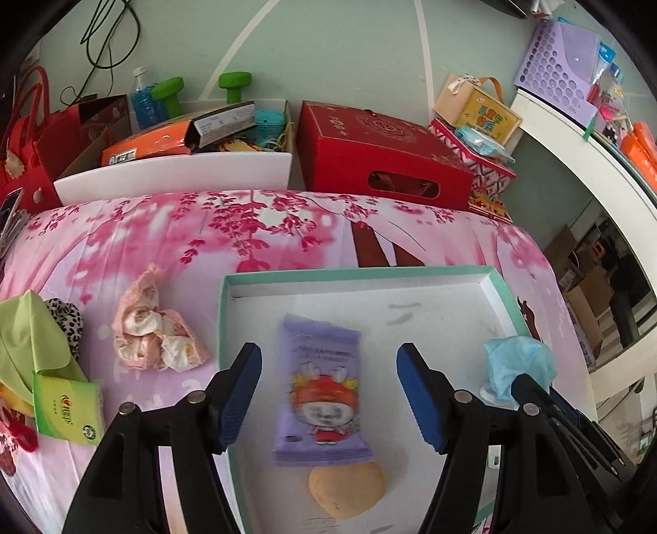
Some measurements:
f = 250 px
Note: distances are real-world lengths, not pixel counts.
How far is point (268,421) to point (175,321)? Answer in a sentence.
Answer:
Between point (268,421) and point (175,321), the distance is 97 millimetres.
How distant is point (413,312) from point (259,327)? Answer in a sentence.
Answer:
Measured in 3D, the distance from point (259,327) to point (413,312) is 142 millimetres.
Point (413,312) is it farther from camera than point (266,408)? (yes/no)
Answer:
Yes
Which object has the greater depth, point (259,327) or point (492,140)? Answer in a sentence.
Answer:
In terms of distance to the camera, between point (259,327) and point (492,140) the larger belongs to point (492,140).
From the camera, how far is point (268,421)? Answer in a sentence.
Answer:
Point (268,421) sits 153 millimetres from the camera.
